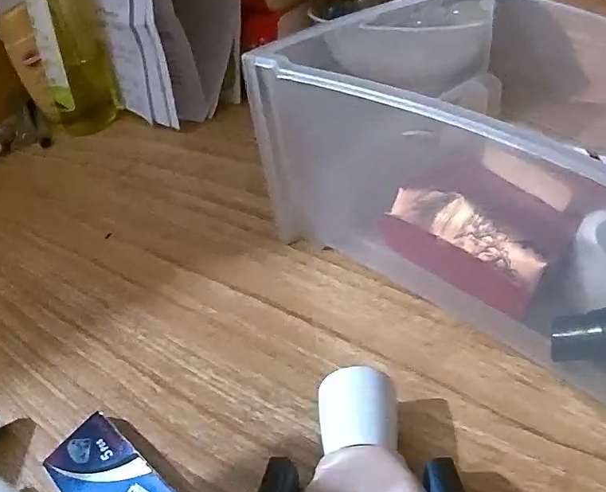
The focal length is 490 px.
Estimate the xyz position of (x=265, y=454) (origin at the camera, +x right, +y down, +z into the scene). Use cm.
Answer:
(-1.1, 5.8, 12.9)

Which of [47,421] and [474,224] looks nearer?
[474,224]

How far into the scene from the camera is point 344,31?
0.164m

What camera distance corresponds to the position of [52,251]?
0.720 ft

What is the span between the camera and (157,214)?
0.740ft

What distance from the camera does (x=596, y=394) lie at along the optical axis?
12.3 centimetres

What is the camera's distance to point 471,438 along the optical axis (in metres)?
0.125

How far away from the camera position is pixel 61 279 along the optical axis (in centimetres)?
20.2

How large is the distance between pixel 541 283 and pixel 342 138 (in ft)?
0.225

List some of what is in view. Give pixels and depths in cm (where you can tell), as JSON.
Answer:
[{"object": "white cap", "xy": [357, 411], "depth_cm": 11.6}, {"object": "clear plastic bin", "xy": [524, 150]}]

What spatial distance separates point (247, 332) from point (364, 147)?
0.239 feet

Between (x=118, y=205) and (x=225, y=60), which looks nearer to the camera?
(x=118, y=205)

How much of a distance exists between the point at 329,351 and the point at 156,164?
0.531 feet

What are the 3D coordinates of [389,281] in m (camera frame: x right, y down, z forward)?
(0.031, 0.012, 0.174)

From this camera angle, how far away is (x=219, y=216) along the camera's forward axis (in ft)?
0.712

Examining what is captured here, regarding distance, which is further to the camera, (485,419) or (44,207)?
(44,207)

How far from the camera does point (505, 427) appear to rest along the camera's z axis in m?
0.125

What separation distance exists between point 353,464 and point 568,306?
69mm
